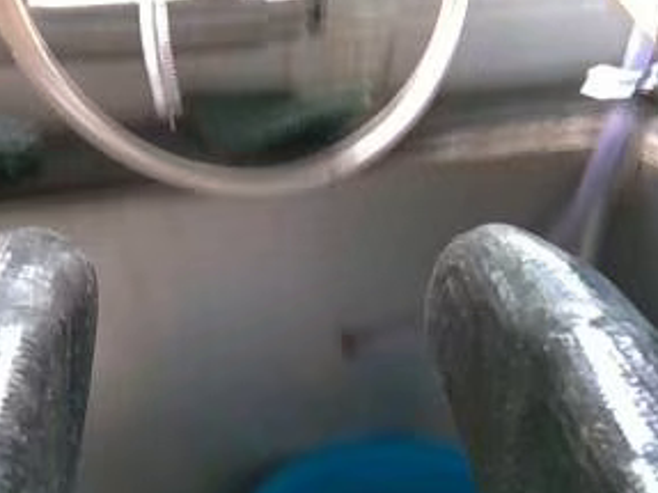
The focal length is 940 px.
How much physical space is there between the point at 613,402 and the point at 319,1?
14.51 inches

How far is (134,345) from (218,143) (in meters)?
0.11

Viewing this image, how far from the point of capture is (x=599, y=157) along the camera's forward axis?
46.8 centimetres

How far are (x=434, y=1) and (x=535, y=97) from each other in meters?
0.08

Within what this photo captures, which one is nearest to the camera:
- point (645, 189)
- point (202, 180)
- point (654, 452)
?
point (654, 452)

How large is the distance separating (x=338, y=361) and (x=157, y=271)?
0.362 feet

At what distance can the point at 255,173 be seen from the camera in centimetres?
39.8

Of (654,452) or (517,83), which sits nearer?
(654,452)

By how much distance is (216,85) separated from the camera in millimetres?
430

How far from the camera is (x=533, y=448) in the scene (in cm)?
7.8

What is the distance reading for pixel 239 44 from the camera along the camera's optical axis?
16.30 inches

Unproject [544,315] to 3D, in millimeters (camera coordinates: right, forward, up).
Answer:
(18, 81, -6)

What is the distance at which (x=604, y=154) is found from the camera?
467 mm

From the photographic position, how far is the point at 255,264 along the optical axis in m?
0.43

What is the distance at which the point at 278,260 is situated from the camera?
0.44 metres

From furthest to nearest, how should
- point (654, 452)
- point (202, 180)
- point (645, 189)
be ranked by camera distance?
1. point (645, 189)
2. point (202, 180)
3. point (654, 452)

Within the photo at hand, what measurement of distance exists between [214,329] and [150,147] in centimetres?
10.7

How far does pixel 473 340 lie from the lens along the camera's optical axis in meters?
0.09

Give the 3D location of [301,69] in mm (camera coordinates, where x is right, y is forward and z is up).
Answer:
(-14, 434, 84)

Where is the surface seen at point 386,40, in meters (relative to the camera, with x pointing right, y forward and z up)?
(0.026, 0.443, 0.099)
